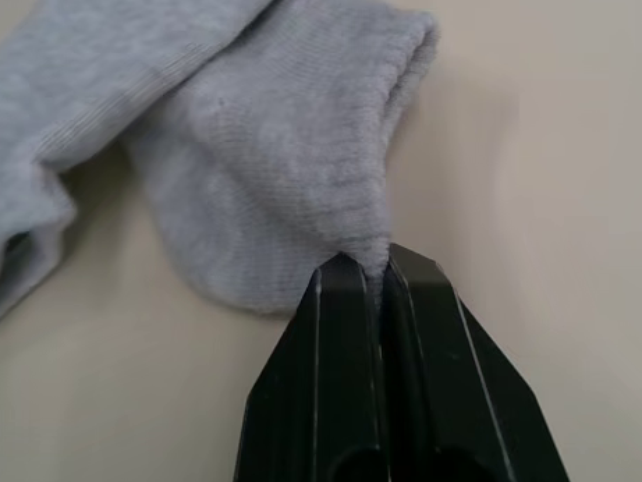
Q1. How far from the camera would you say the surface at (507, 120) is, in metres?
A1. 0.119 metres

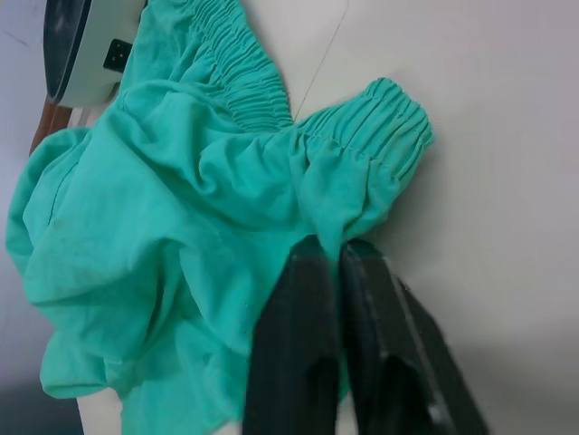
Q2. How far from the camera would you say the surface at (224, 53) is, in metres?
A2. 0.165 metres

